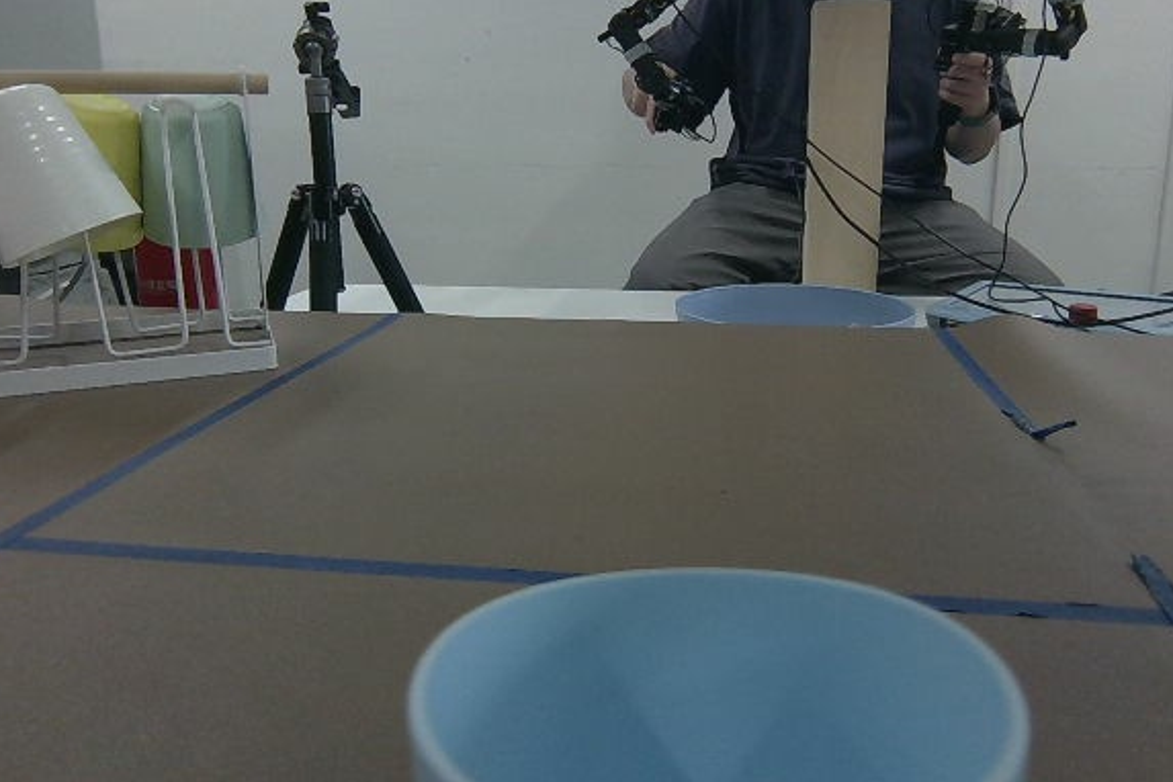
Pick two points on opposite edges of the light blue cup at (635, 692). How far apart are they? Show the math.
Actual size ≈ 10.0 cm
Endpoints: (410, 692), (1018, 692)
Size in pixels = 1018 − 410 = 608 px
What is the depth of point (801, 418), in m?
0.48
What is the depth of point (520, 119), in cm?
255.4
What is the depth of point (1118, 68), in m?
2.39
